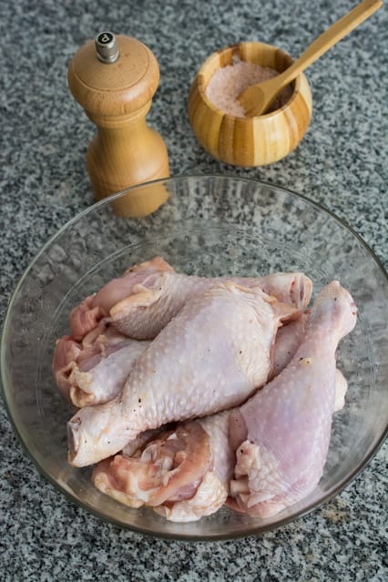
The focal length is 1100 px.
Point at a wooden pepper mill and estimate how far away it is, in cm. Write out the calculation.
Location: (120, 119)
Edge pixels: (106, 32), (137, 216)
Size in the image = √((137 - 106)² + (216 - 32)²) = 187 px
Physical size ≈ 12.5 cm
Depth = focal length × physical size / size in the image = 1100 × 12.5 / 187 = 73.5 cm
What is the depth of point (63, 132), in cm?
88.0
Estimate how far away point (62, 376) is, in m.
0.697
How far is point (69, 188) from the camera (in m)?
0.853
